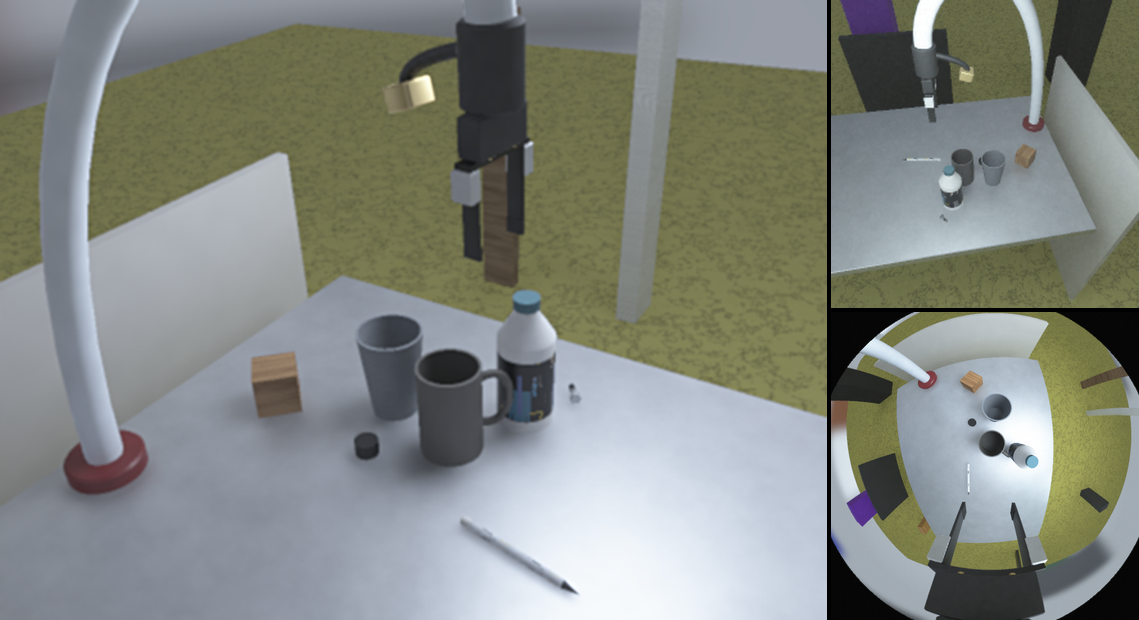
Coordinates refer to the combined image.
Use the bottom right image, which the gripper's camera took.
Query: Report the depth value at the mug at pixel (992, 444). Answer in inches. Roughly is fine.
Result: 15 inches
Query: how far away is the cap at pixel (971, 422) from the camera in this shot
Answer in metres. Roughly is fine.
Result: 0.34 metres
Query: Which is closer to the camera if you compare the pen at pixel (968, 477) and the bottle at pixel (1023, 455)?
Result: the bottle
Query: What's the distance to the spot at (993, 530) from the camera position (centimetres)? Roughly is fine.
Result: 51 centimetres
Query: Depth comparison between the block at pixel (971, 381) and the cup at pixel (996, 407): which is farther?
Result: the cup
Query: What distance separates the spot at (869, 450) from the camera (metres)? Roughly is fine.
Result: 1.18 metres
